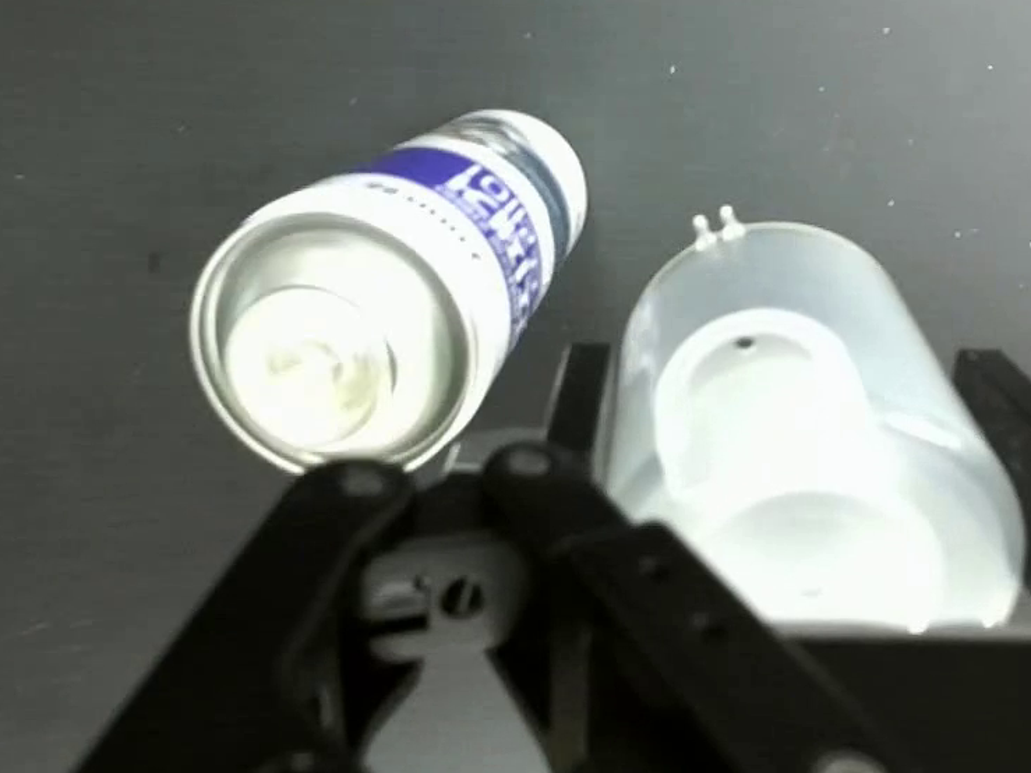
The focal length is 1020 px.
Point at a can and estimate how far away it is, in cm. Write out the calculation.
Location: (374, 282)
Edges: (345, 173), (461, 430)
Span in pixels = sqrt((461 - 345)**2 + (430 - 173)**2) = 282 px
Physical span ~ 5.9 cm
Depth = focal length * physical span / span in pixels = 1020 * 5.9 / 282 = 21.3 cm
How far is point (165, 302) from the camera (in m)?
0.390
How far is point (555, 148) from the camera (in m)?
0.341
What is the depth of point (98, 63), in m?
0.367
